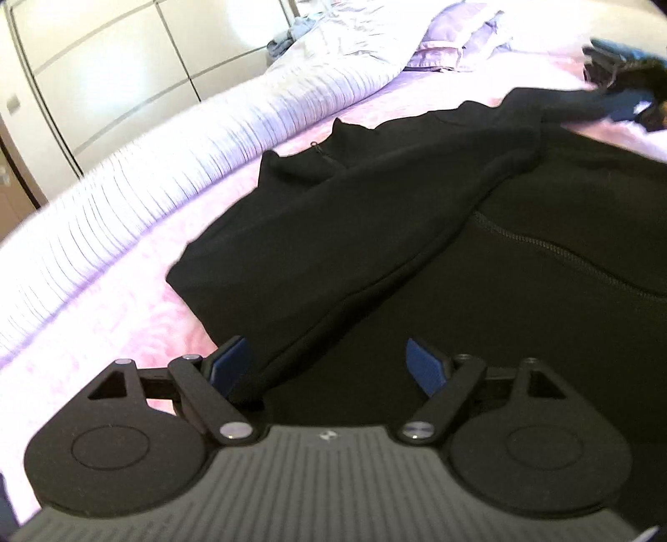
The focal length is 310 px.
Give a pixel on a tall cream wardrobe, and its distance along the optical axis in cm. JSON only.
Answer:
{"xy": [104, 70], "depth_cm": 116.8}

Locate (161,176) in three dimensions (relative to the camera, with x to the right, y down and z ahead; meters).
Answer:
(-0.280, -0.147, 0.456)

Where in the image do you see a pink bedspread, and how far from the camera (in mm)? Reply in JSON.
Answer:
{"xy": [104, 333], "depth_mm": 315}

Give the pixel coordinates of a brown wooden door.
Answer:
(10, 187)

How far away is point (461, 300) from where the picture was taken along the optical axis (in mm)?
193

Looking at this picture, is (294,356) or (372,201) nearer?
(294,356)

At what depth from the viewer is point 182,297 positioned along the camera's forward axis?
0.291 metres

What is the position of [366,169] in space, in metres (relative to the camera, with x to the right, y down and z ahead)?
(0.043, -0.099, 0.313)

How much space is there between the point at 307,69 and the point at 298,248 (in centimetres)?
58.1

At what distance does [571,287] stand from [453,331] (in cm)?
9.5

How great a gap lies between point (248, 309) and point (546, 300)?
0.738ft

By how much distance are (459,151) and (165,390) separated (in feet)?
1.101

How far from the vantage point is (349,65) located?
0.618 meters

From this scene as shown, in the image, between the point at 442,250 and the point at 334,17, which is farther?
the point at 334,17

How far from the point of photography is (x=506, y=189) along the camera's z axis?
10.01 inches

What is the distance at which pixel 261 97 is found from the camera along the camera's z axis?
0.547 meters

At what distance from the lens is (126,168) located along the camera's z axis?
0.458 m

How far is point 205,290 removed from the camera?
11.00 inches

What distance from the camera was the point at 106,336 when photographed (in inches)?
12.14

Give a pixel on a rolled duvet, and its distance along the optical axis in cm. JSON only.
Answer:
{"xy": [175, 175], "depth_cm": 46.5}

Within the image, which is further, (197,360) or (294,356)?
(294,356)
